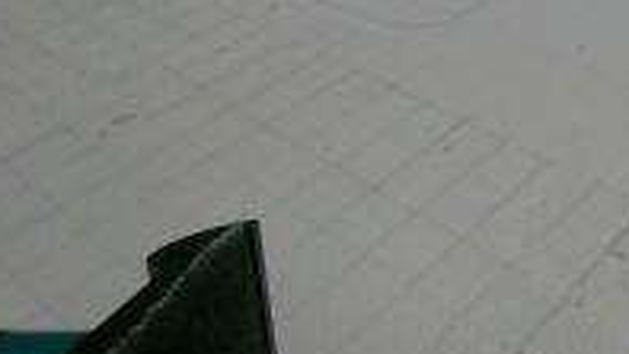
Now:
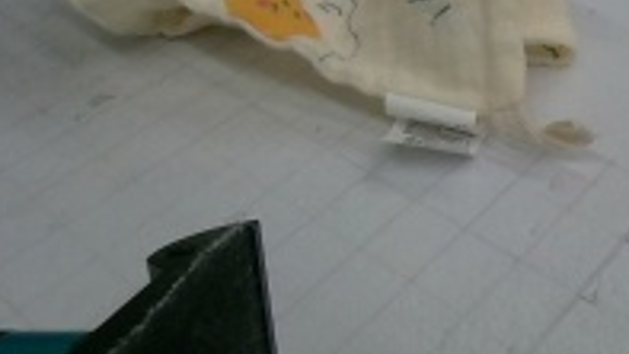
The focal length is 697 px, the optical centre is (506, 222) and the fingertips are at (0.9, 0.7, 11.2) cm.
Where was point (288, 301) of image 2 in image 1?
[297, 302]
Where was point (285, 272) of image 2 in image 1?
[294, 277]
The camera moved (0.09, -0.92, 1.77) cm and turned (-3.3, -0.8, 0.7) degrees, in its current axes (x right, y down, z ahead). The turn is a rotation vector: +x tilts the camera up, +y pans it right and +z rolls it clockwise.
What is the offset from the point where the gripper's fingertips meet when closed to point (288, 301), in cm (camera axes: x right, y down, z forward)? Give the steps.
Match in image 1: (297, 302)
Lens distortion: small
Corrected for the turn = (297, 302) rotated by (3.3, 0.8, -0.7) degrees = (309, 264)
Parallax in y = 264 - 301 = -37 px
Pixels from centre = 264 - 222 = 42 px
Depth = (focal length × move down - pixels from centre × move ahead) / parallax = (697 × (-0.92) - 42 × 1.77) / (-37) = (-641.24 - 74.34) / (-37) = -715.58 / (-37) = 19.3 cm
Right of the camera = (x - centre x) × depth / focal length = (288 - 506) × 19.3 / 697 = -6.0 cm
Down from the camera = (y - centre y) × depth / focal length = (301 - 222) × 19.3 / 697 = 2.2 cm
From the fingertips = (right, down, depth) - fingertips = (-6.0, 2.2, 19.3) - (0.9, 0.7, 11.2) = (-6.9, 1.5, 8.1) cm
Between the fingers? no
